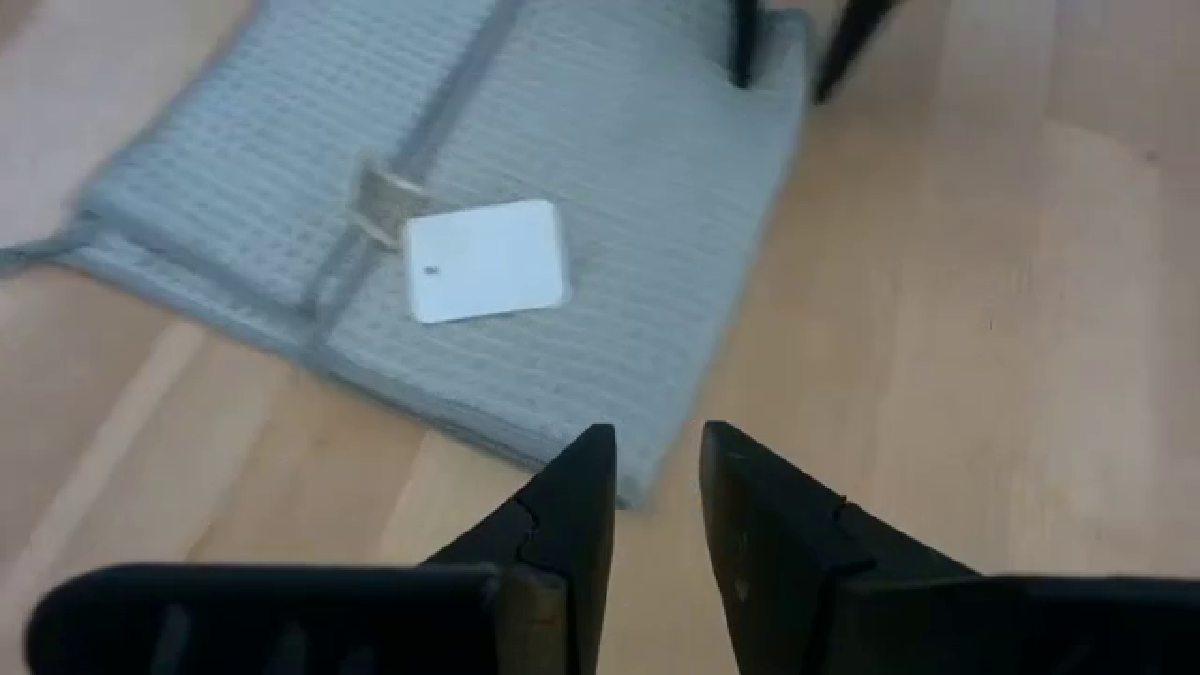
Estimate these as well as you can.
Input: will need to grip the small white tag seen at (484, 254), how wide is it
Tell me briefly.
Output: About 5.4 centimetres, judging by the image.
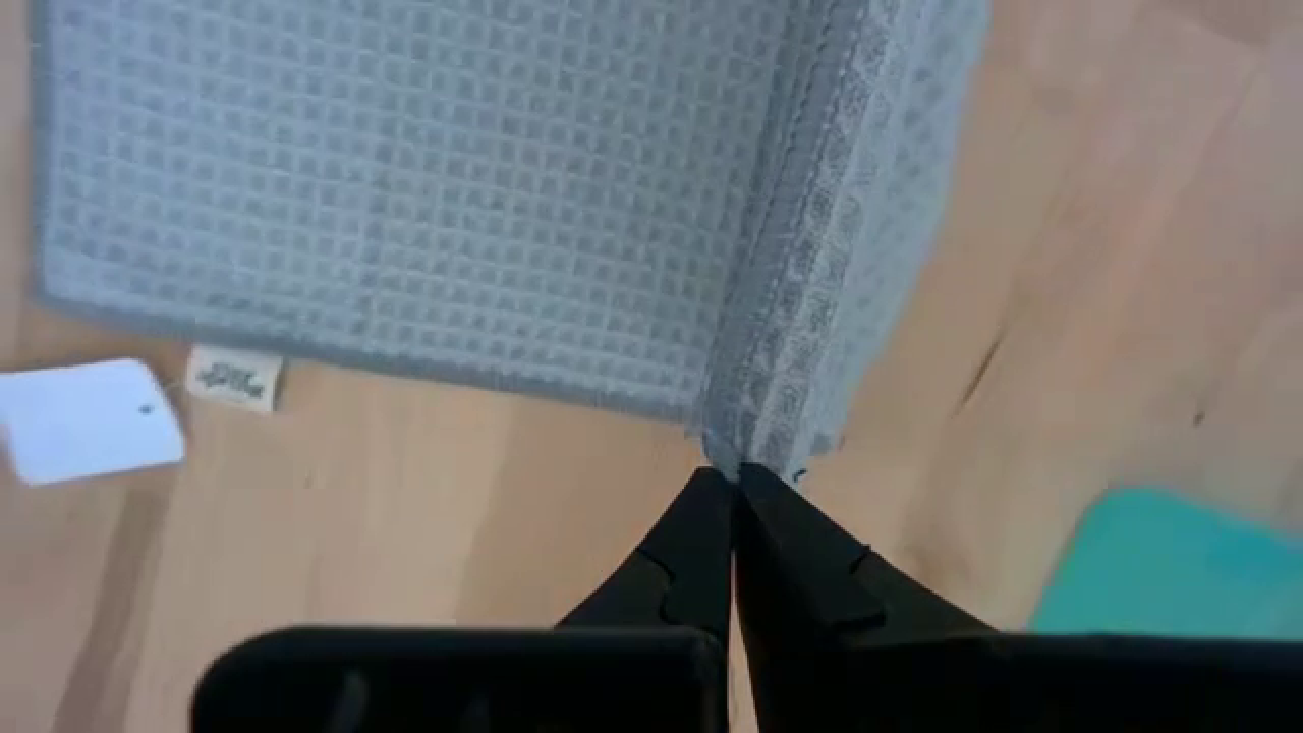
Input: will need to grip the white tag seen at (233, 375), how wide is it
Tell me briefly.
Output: About 1.5 centimetres, judging by the image.
